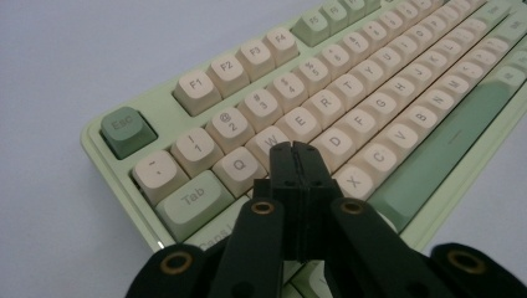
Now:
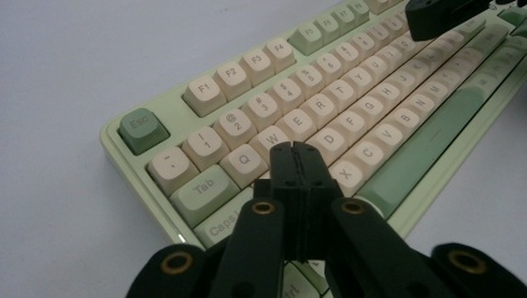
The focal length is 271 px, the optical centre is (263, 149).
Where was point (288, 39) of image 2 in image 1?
[291, 28]
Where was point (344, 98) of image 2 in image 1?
[353, 95]
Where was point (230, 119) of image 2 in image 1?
[224, 119]
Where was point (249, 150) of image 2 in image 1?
[245, 154]
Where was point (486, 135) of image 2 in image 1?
[509, 135]
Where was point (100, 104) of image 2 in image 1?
[87, 101]
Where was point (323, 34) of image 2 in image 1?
[330, 23]
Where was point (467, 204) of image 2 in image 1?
[489, 212]
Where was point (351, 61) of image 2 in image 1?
[360, 53]
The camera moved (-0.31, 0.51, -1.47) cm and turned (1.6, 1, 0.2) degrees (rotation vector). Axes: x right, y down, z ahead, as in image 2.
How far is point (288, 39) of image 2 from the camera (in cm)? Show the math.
In image 1: (291, 28)
Lens distortion: small
Corrected for the turn = (291, 28) rotated by (-1.6, -1, -0.2) degrees = (286, 37)
Shift in x = 286 - 288 = -2 px, too small to triangulate
Depth by eye ~ 18.9 cm
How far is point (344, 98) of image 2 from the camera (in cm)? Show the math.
In image 1: (353, 95)
Lens distortion: small
Corrected for the turn = (353, 95) rotated by (-1.6, -1, -0.2) degrees = (347, 103)
Shift in y = 103 - 98 = 5 px, too small to triangulate
Depth by eye ~ 16.0 cm
